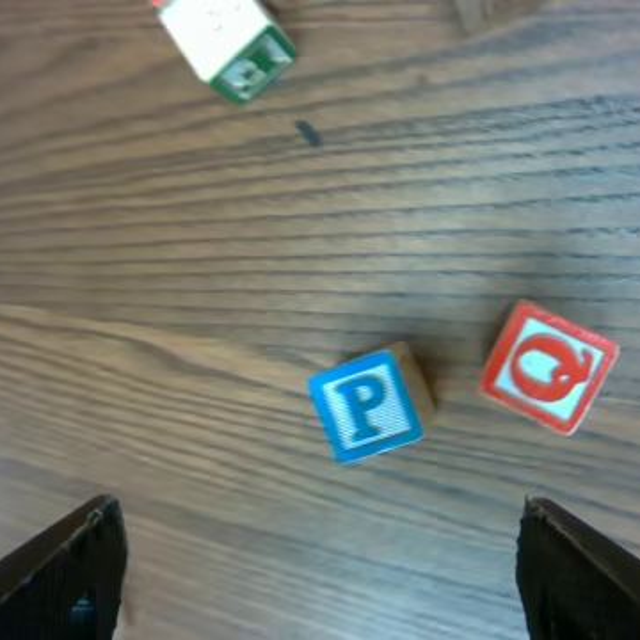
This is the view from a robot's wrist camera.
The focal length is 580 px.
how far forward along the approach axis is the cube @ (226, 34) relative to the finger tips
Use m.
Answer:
0.137 metres from the fingertips.
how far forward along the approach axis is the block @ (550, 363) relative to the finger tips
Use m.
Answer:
0.070 metres from the fingertips.
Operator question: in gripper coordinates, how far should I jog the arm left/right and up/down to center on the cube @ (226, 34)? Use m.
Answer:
Go 0.031 metres to the left and 0.077 metres up.
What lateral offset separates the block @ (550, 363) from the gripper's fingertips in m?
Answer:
Approximately 0.065 metres to the right.
